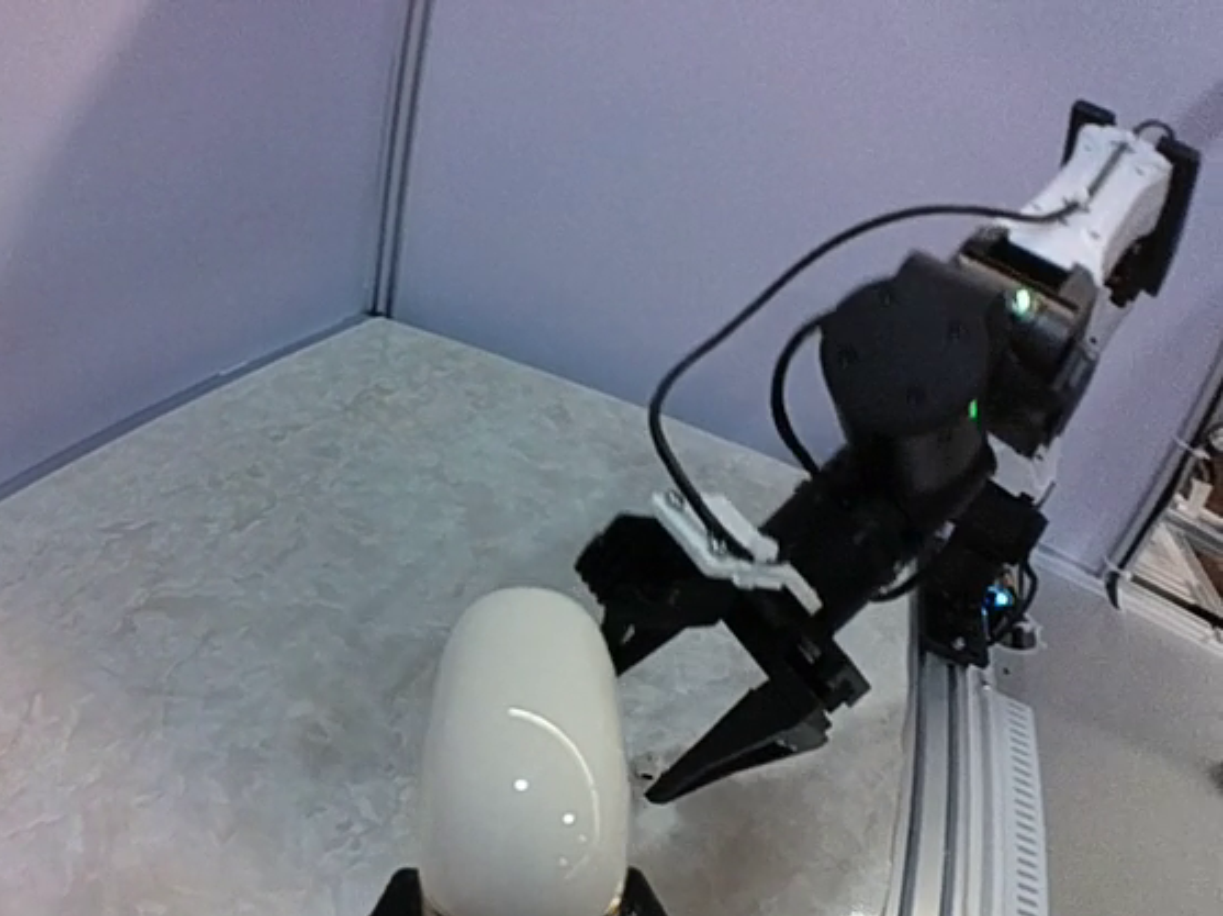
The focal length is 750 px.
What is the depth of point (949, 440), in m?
0.22
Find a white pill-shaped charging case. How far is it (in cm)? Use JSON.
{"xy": [523, 868], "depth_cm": 6.9}
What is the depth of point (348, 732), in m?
0.42
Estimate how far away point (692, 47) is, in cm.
68.7
